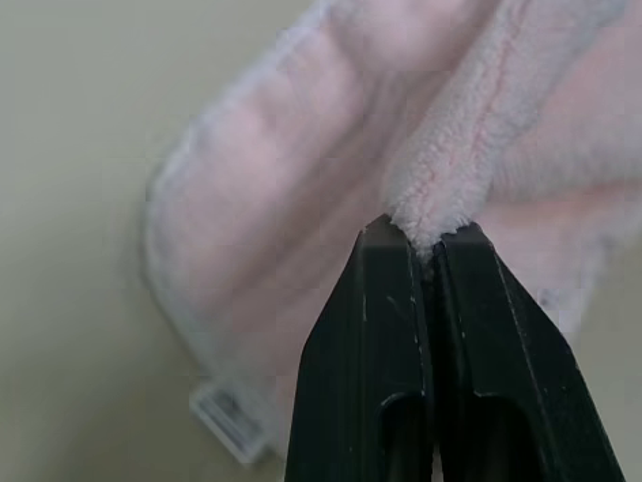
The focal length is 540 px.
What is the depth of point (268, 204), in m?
0.165
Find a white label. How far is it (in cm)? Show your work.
Pixel: (225, 405)
Endpoints: (206, 385), (265, 449)
Span in pixels = √((265 - 206)² + (449 - 385)²) = 87 px
True span ≈ 2.3 cm
Distance from the camera = focal length × true span / span in pixels = 540 × 2.3 / 87 = 14.3 cm
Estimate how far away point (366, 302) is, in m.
0.068
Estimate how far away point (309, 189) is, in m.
0.167
